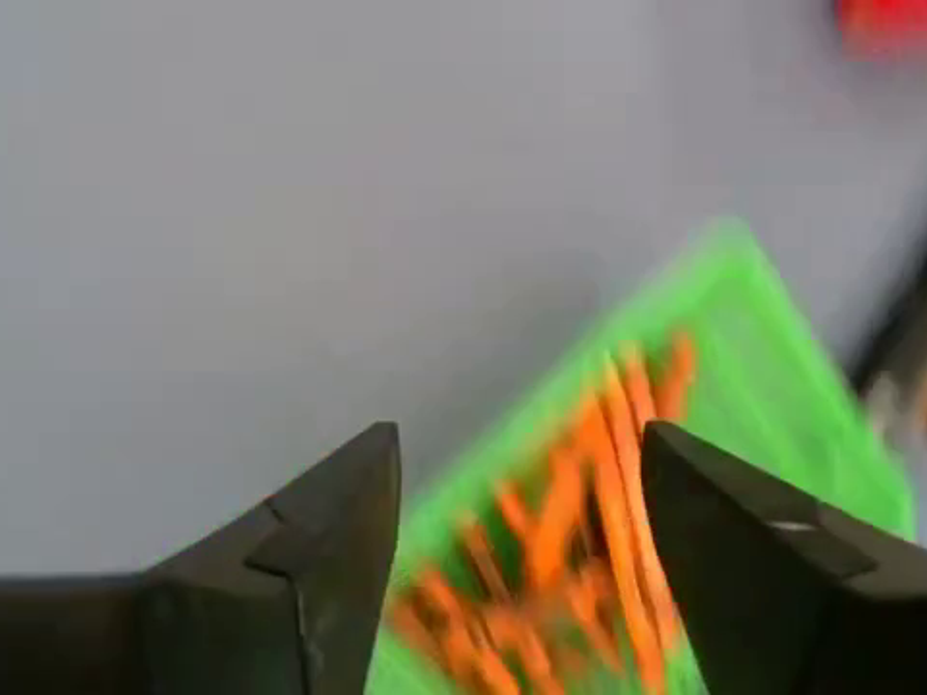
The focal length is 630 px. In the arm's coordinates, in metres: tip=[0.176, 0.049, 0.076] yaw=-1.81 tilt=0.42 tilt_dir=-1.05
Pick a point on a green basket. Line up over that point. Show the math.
Green basket: at (773, 408)
Spot straight below the gripper: (412, 379)
Error right in the picture ≈ 0.112 m
Error up in the picture ≈ -0.010 m
Picture right, in the arm's axes = (cos(yaw), sin(yaw)) = (cos(-1.81), sin(-1.81)) = (-0.237, -0.972)
Picture up, in the arm's axes = (-sin(yaw), cos(yaw)) = (0.972, -0.237)
Move = error right × picture right + error up × picture up = 0.112 × (-0.237, -0.972) + (-0.010) × (0.972, -0.237) = (-0.036, -0.106) m
Goal = tip + move = (0.176, 0.049) + (-0.036, -0.106) = (0.140, -0.057) m
Length of the move = √((-0.036)² + (-0.106)²) = 0.112 m
Lined up before moving (within 0.02 m)? 0.112 ≥ 0.02, so no
